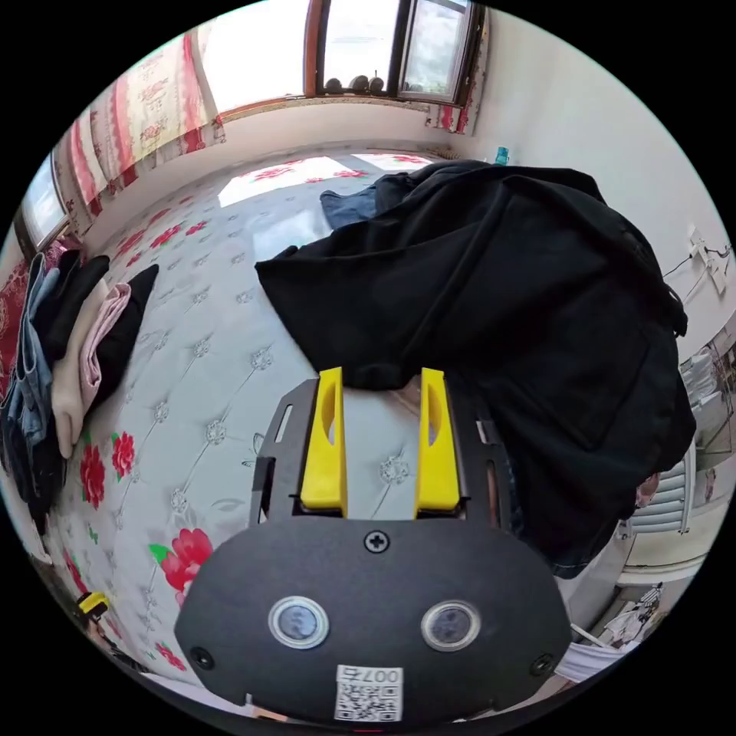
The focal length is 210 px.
- Tell me how far into the scene pixel (319, 188) sits, measured from the camera. Roughly is fine. Say it as you would aloud.
- Twenty-two inches.
- Tell me how far into the scene pixel (205, 259) sits, measured from the camera. Roughly is fine. Say it as you would aloud.
- Sixteen inches.
- Tell me how far into the scene pixel (339, 191) sits, measured from the camera. Roughly is fine. Say it as you would aloud.
- Twenty-one inches.
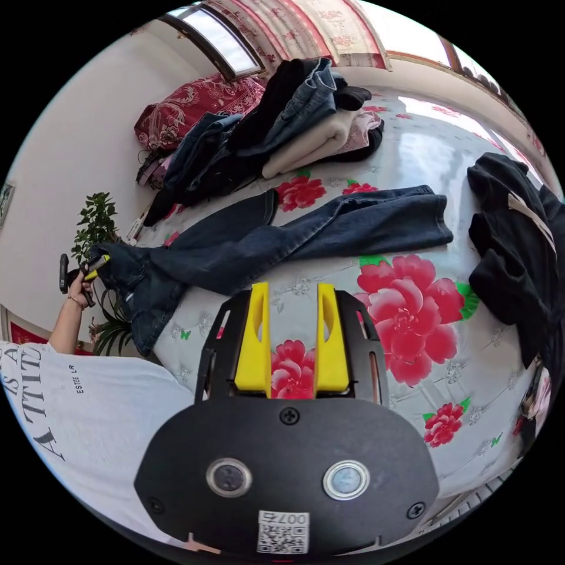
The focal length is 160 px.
- Tell me how far into the scene pixel (428, 299) sits, measured from the camera. Roughly is fine. Say it as you would aloud.
- Eight inches.
- Tell me how far into the scene pixel (163, 295) sits, measured from the camera. Roughly is fine. Say it as you would aloud.
- Fifteen inches.
- Tell me how far into the scene pixel (215, 204) sits, measured from the camera. Roughly is fine. Say it as you would aloud.
- Twenty inches.
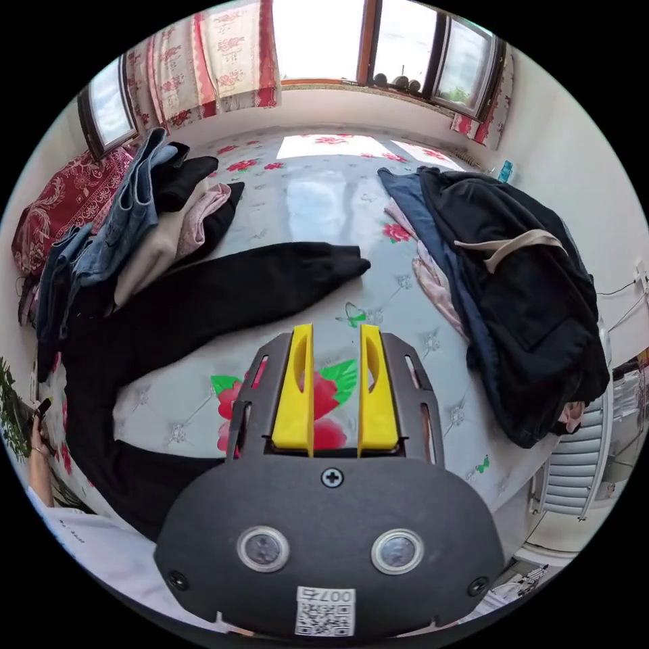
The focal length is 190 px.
- Tell me how far into the scene pixel (327, 321) sits, measured from the camera. Roughly is fine. Say it as you would aloud.
- Thirteen inches.
- Tell me how far into the scene pixel (388, 407) sits, measured from the camera. Roughly is fine. Say it as you would aloud.
- Three inches.
- Tell me how far into the scene pixel (197, 327) sits, measured from the camera. Roughly is fine. Say it as you would aloud.
- Twelve inches.
